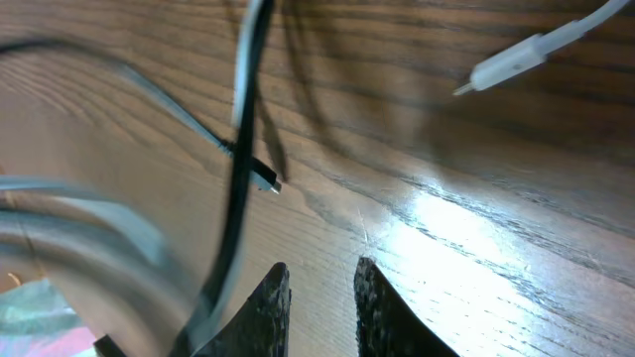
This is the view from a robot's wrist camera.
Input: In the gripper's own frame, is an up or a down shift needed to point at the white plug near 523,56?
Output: Up.
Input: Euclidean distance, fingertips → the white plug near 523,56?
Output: 0.091 m.
